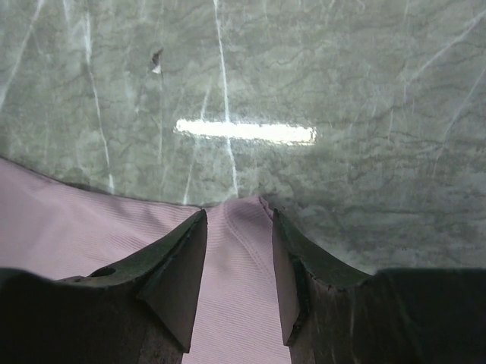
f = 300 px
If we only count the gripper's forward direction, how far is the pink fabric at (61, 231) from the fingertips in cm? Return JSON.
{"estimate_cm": 4.0}
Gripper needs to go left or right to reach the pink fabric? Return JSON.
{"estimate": "left"}
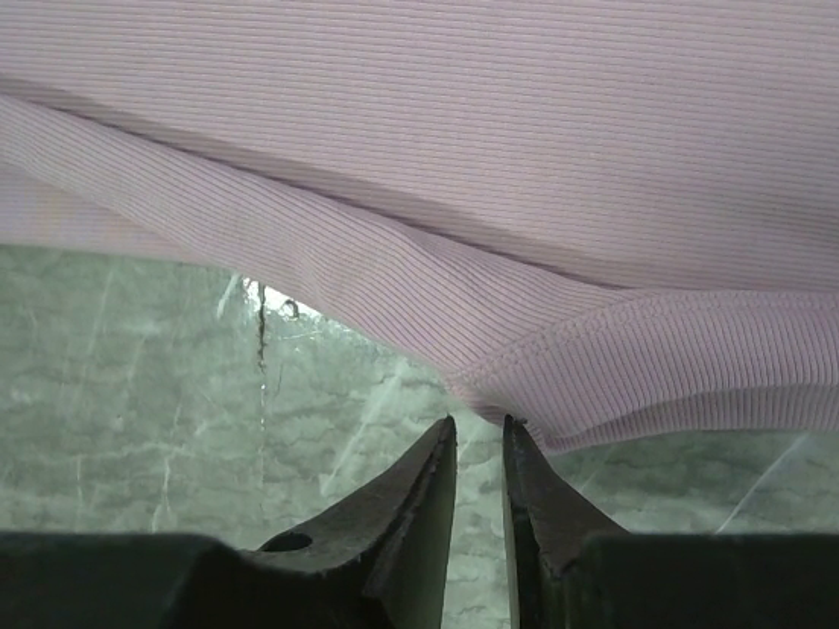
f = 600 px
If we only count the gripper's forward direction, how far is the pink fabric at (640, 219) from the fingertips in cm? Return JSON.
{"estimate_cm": 3.9}
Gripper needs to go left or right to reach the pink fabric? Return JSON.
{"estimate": "right"}
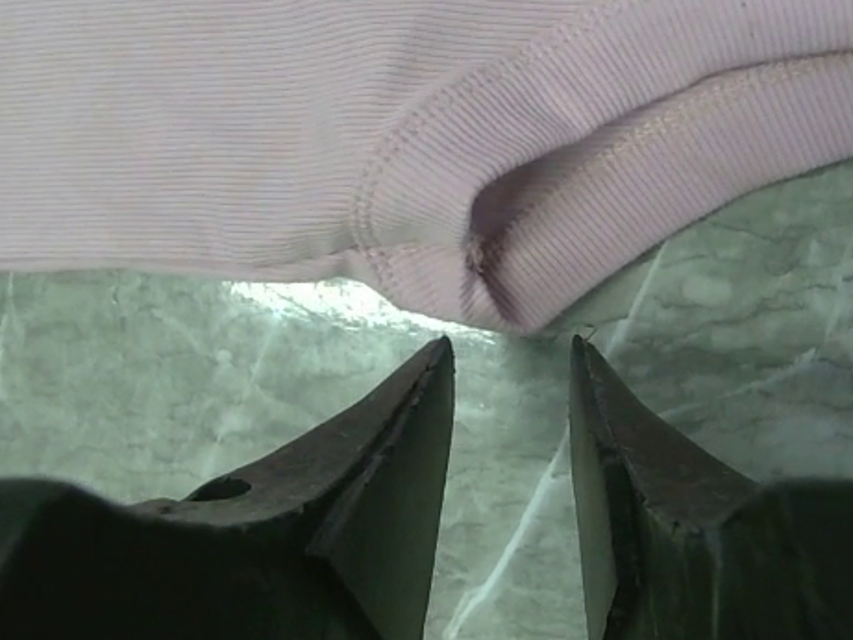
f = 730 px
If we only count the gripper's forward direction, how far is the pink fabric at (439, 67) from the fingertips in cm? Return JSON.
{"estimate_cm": 5.7}
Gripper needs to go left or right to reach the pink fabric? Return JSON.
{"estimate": "left"}
